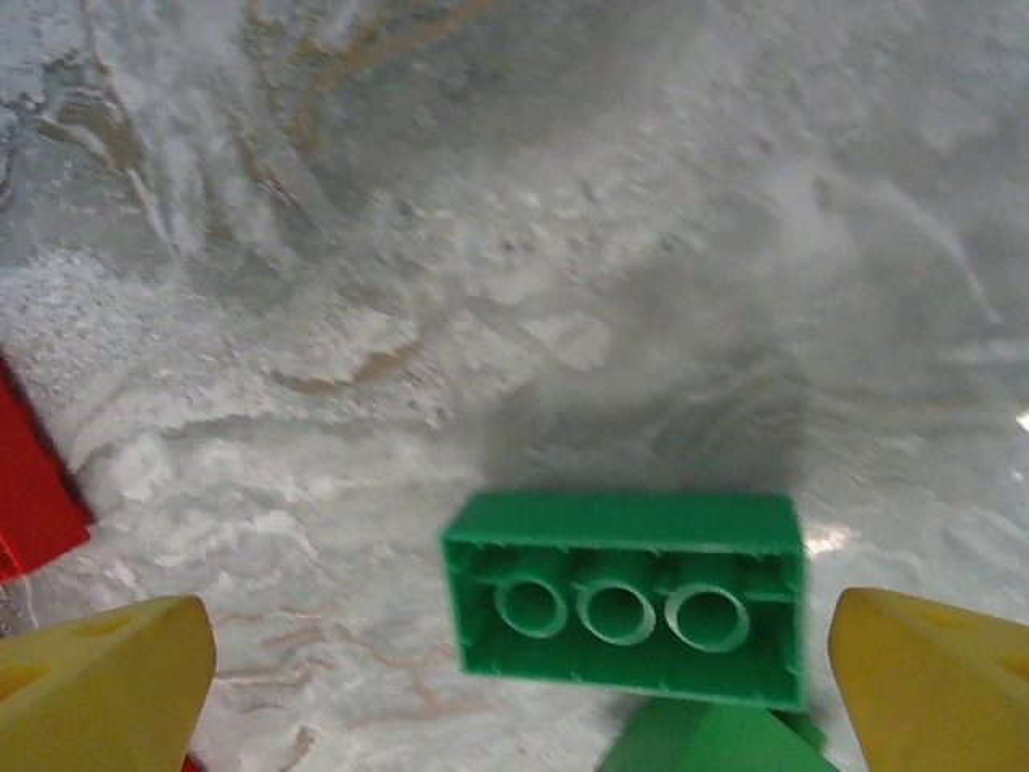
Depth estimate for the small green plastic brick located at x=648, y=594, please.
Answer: Relative to the camera, the small green plastic brick located at x=648, y=594 sits at a depth of 11.1 cm.
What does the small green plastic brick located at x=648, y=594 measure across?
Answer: The physical width of the small green plastic brick located at x=648, y=594 comes out to 3.6 cm.
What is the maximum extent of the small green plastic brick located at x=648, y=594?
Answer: The overall length of the small green plastic brick located at x=648, y=594 works out to 6.2 cm.
